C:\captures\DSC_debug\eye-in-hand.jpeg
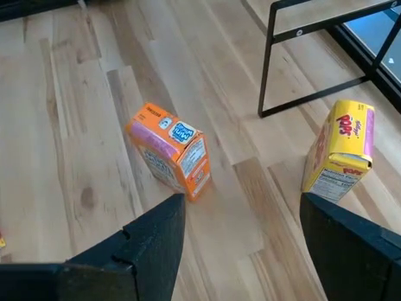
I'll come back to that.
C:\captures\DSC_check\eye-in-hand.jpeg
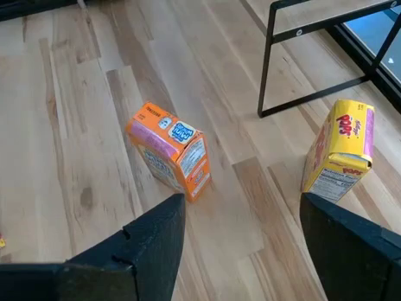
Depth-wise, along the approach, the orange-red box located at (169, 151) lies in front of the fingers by 15.5 cm.
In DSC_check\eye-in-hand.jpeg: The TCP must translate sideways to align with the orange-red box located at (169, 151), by 5.8 cm to the left.
